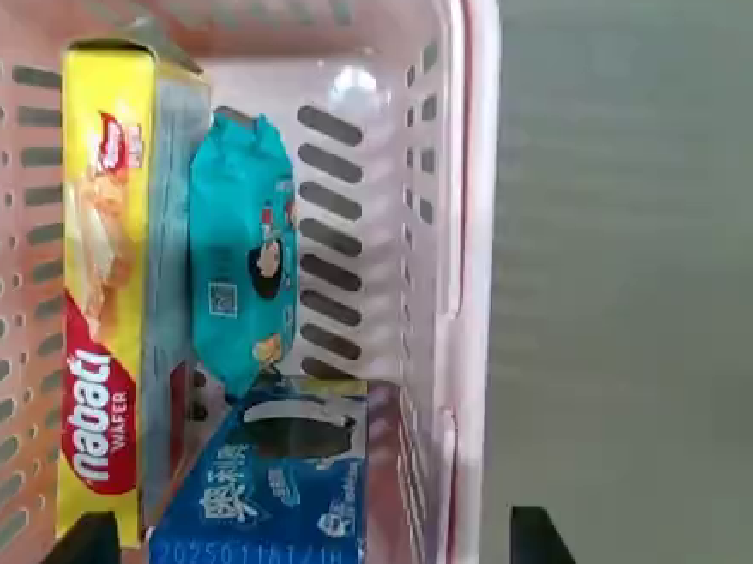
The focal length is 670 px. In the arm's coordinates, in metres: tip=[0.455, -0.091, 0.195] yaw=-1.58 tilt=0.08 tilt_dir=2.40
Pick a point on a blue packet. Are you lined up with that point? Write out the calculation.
Blue packet: at (261, 552)
Where the gripper would land: (361, 324)
Error right in the image ≈ -0.018 m
Error up in the image ≈ -0.021 m
Image right, in the arm's axes = (cos(yaw), sin(yaw)) = (cos(-1.58), sin(-1.58)) = (-0.009, -1.000)
Image up, in the arm's axes = (-sin(yaw), cos(yaw)) = (1.000, -0.009)
Move = error right × image right + error up × image up = -0.018 × (-0.009, -1.000) + (-0.021) × (1.000, -0.009) = (-0.021, 0.018) m
New position = tip + move = (0.455, -0.091) + (-0.021, 0.018) = (0.434, -0.073) m
Distance to move = √((-0.021)² + 0.018²) = 0.028 m
Lined up (within 0.02 m)? 0.028 ≥ 0.02, so no
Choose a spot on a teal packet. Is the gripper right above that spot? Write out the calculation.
Teal packet: at (244, 270)
Where the gripper would land: (361, 324)
Error right in the image ≈ -0.048 m
Error up in the image ≈ 0.036 m
Image right, in the arm's axes = (cos(yaw), sin(yaw)) = (cos(-1.58), sin(-1.58)) = (-0.009, -1.000)
Image up, in the arm's axes = (-sin(yaw), cos(yaw)) = (1.000, -0.009)
Move = error right × image right + error up × image up = -0.048 × (-0.009, -1.000) + 0.036 × (1.000, -0.009) = (0.036, 0.048) m
New position = tip + move = (0.455, -0.091) + (0.036, 0.048) = (0.491, -0.043) m
Distance to move = √(0.036² + 0.048²) = 0.060 m
Lined up (within 0.02 m)? 0.060 ≥ 0.02, so no
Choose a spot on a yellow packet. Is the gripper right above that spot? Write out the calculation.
Yellow packet: at (107, 330)
Where the gripper would land: (361, 324)
Error right in the image ≈ -0.090 m
Error up in the image ≈ 0.020 m
Image right, in the arm's axes = (cos(yaw), sin(yaw)) = (cos(-1.58), sin(-1.58)) = (-0.009, -1.000)
Image up, in the arm's axes = (-sin(yaw), cos(yaw)) = (1.000, -0.009)
Move = error right × image right + error up × image up = -0.090 × (-0.009, -1.000) + 0.020 × (1.000, -0.009) = (0.021, 0.090) m
New position = tip + move = (0.455, -0.091) + (0.021, 0.090) = (0.476, -0.001) m
Distance to move = √(0.021² + 0.090²) = 0.092 m
Lined up (within 0.02 m)? 0.092 ≥ 0.02, so no
